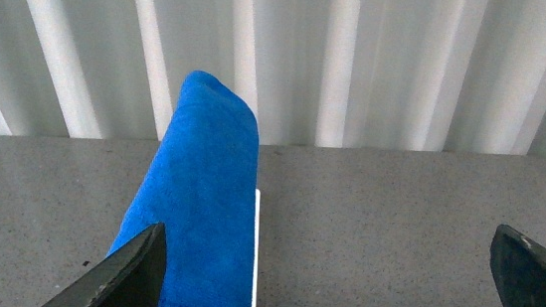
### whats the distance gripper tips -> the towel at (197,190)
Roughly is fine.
9 inches

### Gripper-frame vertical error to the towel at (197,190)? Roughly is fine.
down: 4 inches

